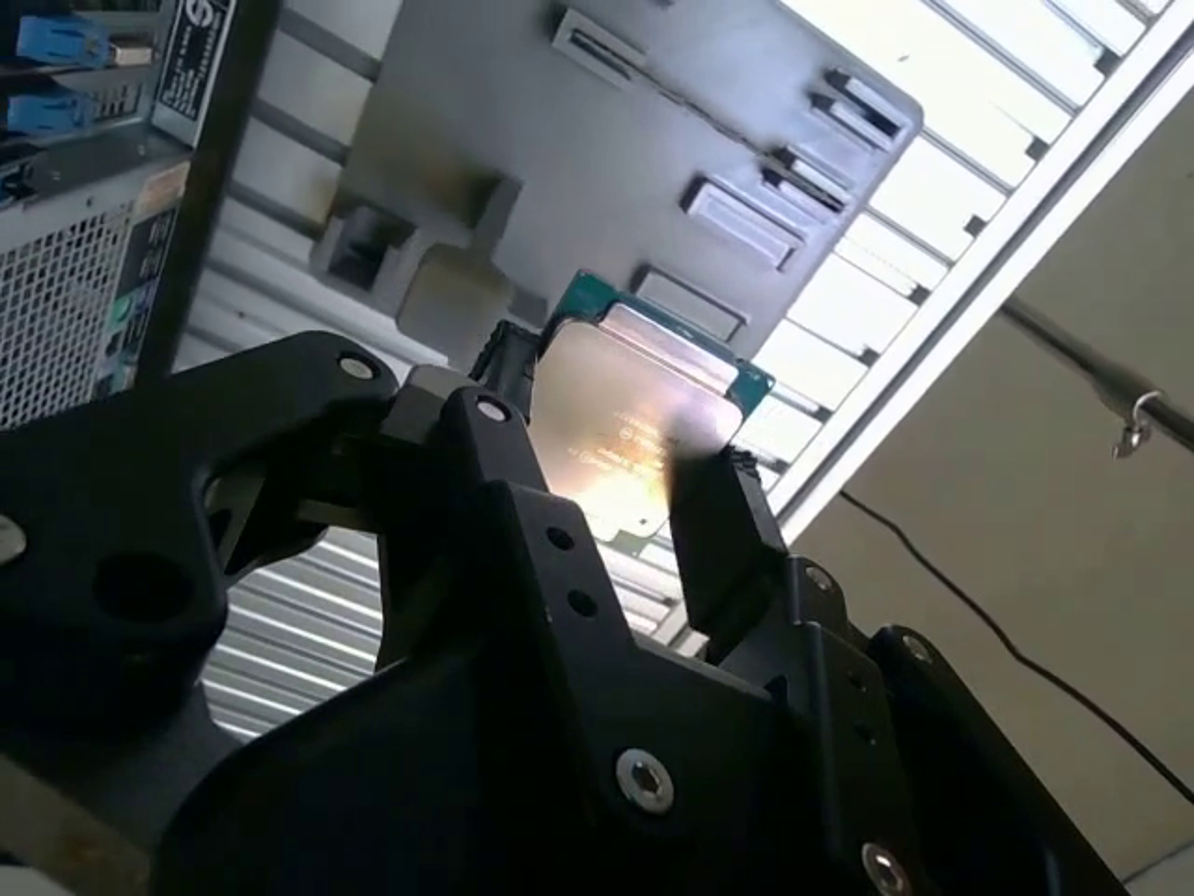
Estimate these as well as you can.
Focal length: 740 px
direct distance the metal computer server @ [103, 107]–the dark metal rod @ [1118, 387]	618 millimeters
